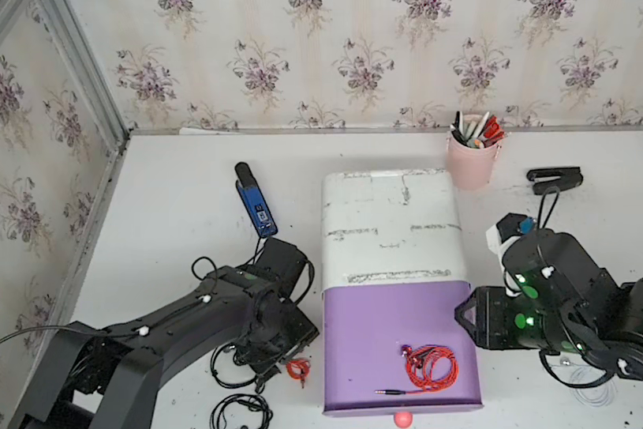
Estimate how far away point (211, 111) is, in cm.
123.1
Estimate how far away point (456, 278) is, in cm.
75.2
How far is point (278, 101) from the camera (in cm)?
121.3
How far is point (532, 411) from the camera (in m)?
0.859
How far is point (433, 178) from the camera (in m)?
0.852
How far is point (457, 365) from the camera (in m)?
0.763
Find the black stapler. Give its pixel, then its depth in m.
(564, 177), 1.130 m
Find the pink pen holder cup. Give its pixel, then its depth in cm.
(475, 143), 104.4 cm
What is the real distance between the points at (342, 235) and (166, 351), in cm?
32.8
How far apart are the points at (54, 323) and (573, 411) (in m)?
0.873
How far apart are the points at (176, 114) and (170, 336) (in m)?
0.807
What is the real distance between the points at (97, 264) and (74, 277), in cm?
6.1
